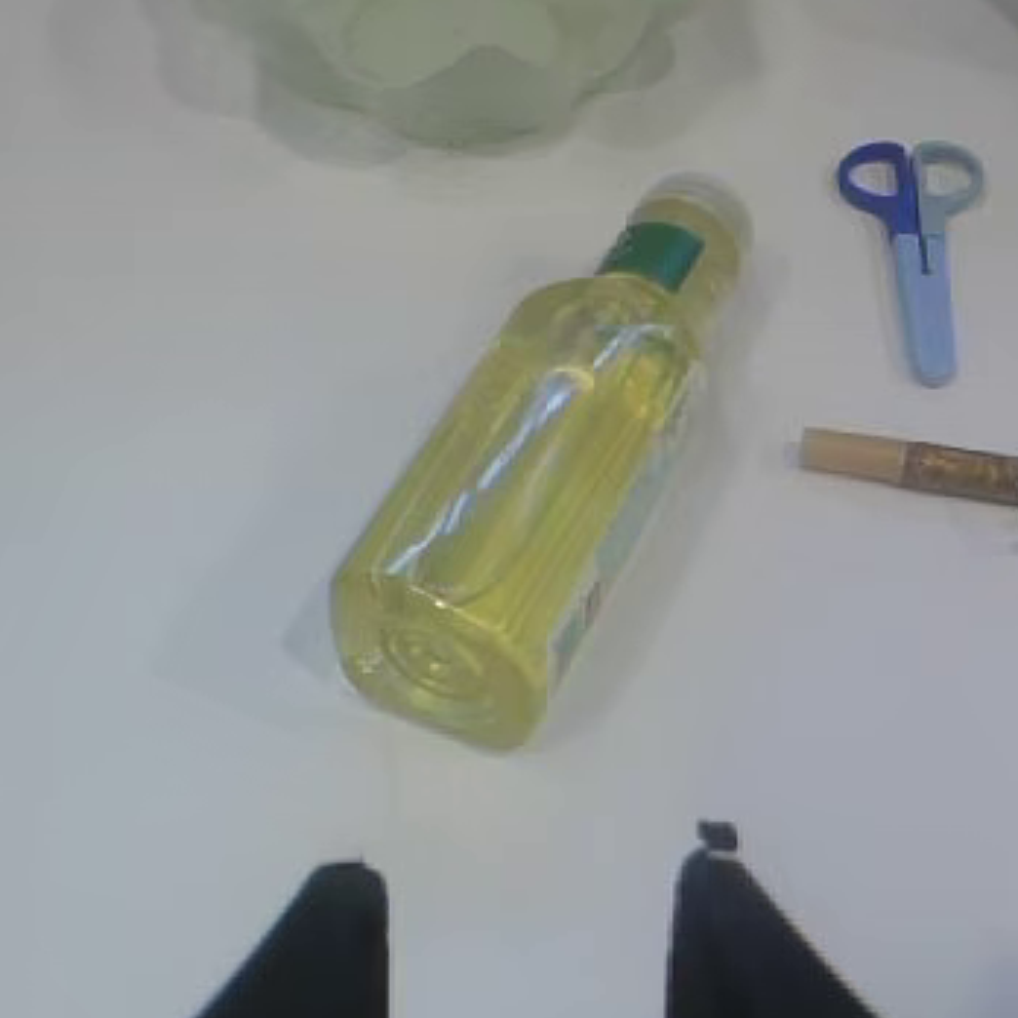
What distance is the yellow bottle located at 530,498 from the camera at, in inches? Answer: 14.9
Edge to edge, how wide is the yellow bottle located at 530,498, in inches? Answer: 2.5
